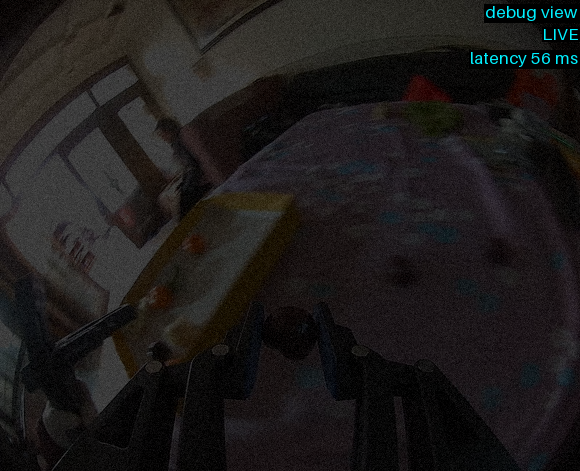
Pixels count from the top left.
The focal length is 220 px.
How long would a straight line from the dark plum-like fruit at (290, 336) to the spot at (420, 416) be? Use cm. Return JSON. {"result_cm": 6.8}
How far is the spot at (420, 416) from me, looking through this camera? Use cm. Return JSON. {"result_cm": 4.5}
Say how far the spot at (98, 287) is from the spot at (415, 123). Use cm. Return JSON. {"result_cm": 336.0}
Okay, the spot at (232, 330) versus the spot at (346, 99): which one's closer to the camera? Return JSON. {"result": "spot at (232, 330)"}
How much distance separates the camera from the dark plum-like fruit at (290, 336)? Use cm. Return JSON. {"result_cm": 9.9}
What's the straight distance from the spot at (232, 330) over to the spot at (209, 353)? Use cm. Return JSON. {"result_cm": 2.1}
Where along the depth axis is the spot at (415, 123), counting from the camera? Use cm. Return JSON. {"result_cm": 36.4}
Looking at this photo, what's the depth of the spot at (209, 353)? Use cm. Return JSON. {"result_cm": 7.3}
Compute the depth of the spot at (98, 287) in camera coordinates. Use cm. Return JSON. {"result_cm": 212.3}
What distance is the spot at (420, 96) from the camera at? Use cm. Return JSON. {"result_cm": 66.9}
